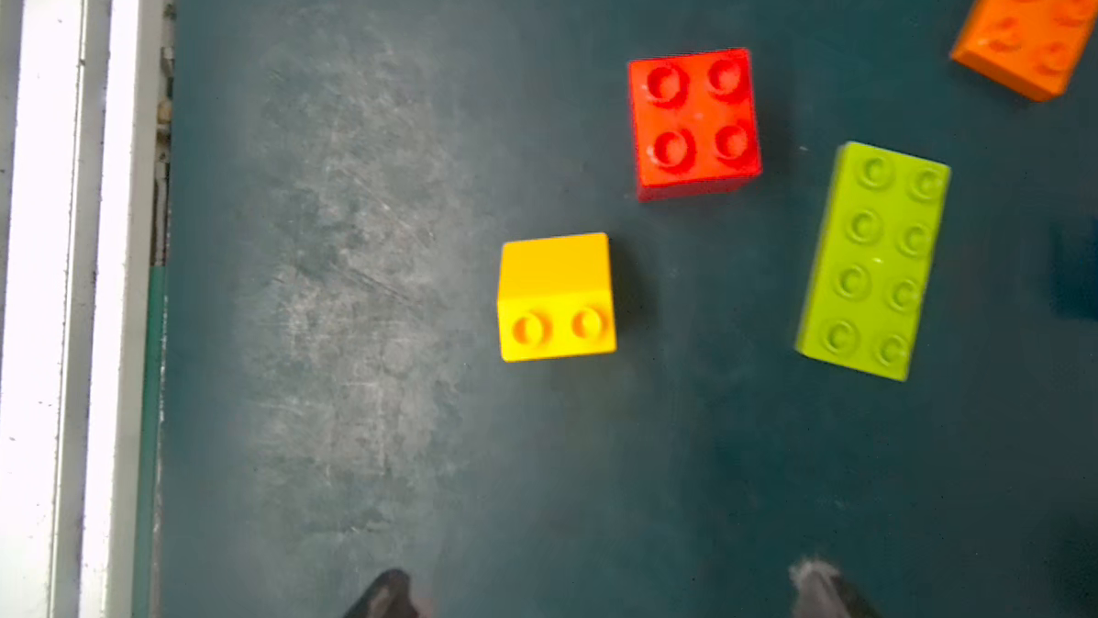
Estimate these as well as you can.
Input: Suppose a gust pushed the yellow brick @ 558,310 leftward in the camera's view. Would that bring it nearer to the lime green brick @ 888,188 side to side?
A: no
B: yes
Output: A
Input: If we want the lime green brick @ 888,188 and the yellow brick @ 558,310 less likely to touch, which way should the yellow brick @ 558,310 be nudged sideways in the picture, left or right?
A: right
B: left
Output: B
